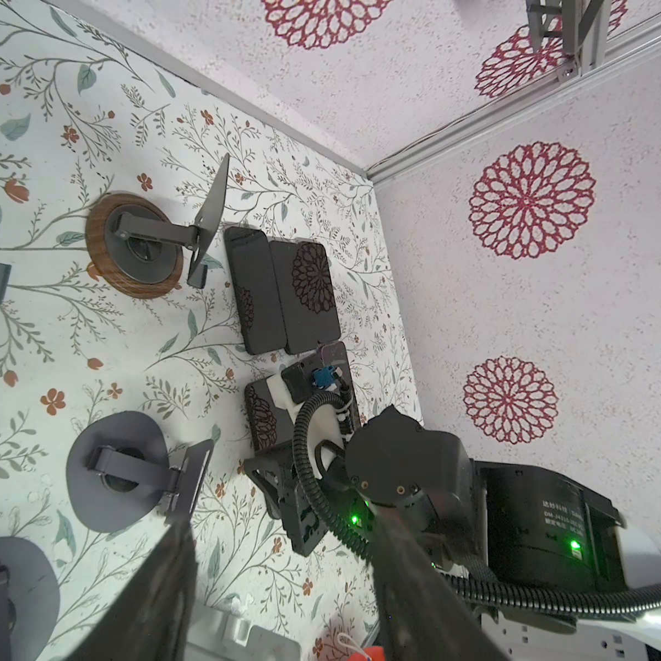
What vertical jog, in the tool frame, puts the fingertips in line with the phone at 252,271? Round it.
down 0.06 meters
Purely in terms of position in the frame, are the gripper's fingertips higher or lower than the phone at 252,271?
lower
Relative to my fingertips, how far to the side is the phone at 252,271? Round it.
left 0.04 meters
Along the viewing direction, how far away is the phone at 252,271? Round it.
0.46 meters
